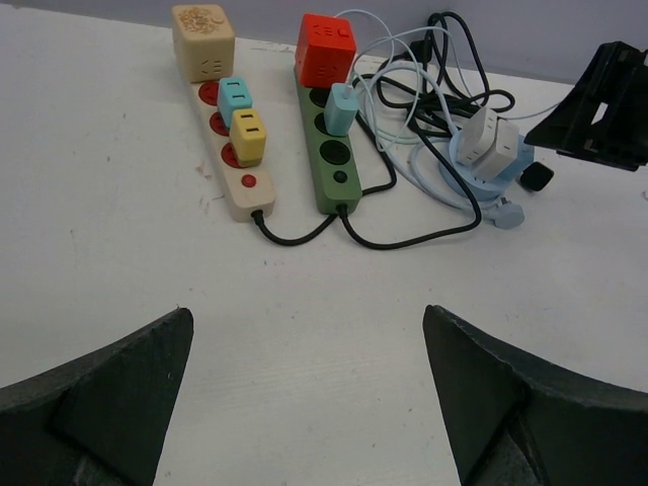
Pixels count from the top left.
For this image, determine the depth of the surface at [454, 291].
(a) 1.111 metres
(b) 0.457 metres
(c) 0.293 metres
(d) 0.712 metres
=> b
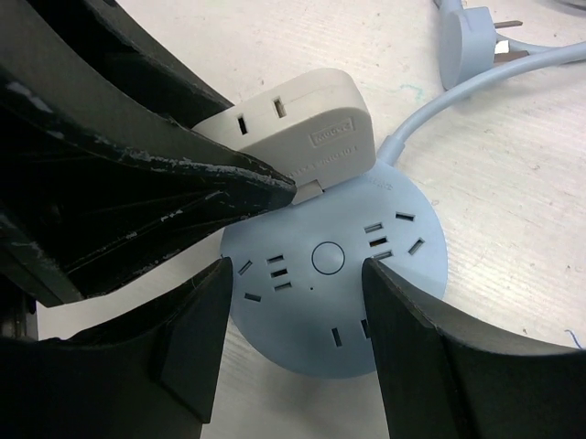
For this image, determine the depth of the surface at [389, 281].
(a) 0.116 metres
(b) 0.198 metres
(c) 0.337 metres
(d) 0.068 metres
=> a
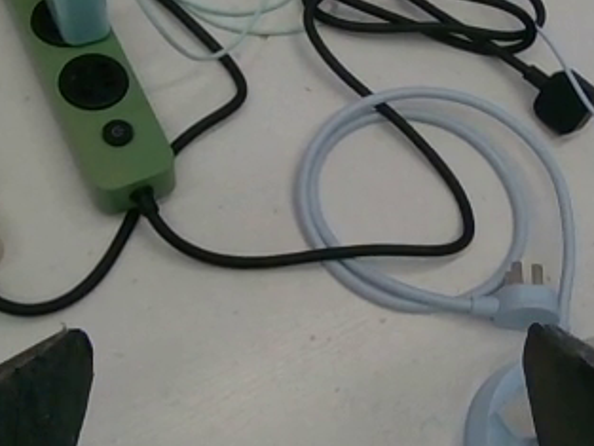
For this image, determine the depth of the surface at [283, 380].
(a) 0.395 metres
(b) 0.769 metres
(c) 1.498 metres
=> a
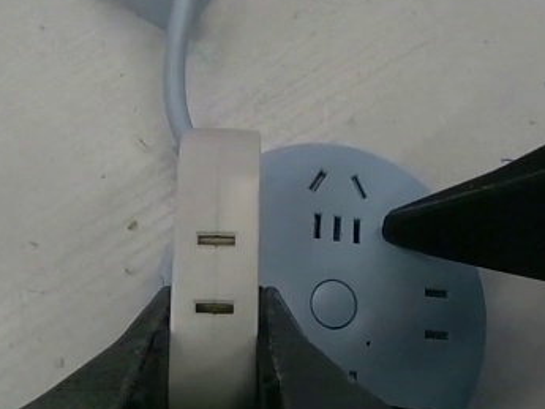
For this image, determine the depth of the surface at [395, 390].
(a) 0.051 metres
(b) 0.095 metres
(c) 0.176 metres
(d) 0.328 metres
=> c
